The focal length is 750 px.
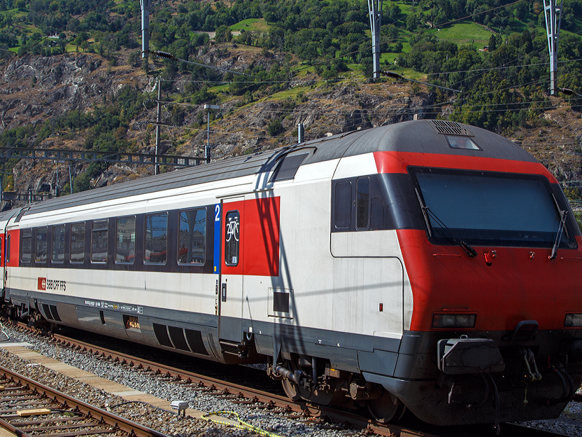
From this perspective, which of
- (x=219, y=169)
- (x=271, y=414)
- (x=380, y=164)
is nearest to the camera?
(x=380, y=164)

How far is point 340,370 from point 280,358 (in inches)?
54.1

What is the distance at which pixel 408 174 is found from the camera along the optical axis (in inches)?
309

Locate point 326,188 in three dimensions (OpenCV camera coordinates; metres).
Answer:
(0.41, -0.35, 8.70)

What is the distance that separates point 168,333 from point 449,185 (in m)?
6.29

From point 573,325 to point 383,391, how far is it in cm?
217

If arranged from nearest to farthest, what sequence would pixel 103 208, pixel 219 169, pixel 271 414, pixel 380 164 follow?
1. pixel 380 164
2. pixel 271 414
3. pixel 219 169
4. pixel 103 208

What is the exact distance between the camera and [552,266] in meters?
8.16

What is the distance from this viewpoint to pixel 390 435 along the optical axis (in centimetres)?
835

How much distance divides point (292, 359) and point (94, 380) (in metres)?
5.00

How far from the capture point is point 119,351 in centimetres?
1621

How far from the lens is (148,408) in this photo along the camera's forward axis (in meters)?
10.2

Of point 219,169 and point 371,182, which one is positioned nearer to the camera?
point 371,182

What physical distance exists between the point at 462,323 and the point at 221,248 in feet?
14.3

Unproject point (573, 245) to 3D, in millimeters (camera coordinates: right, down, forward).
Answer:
(3158, 299, 8435)

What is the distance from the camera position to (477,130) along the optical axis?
9.10 m

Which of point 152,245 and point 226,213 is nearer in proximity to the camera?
point 226,213

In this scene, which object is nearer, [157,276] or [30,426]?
[30,426]

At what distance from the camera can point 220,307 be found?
1078cm

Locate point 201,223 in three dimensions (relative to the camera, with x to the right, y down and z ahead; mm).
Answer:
(-1374, 68, 11485)

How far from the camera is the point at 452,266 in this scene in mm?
7455

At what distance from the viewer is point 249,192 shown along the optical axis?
10262 mm

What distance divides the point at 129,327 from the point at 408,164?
8.04 meters
